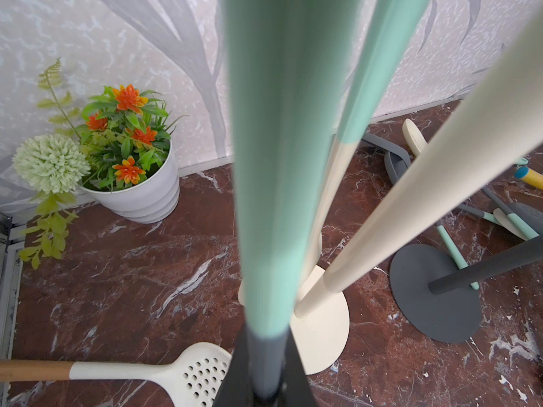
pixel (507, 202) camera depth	464 millimeters
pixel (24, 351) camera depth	291 millimeters
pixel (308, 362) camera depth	302 millimeters
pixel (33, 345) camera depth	294 millimeters
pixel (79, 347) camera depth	296 millimeters
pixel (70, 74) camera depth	284 millimeters
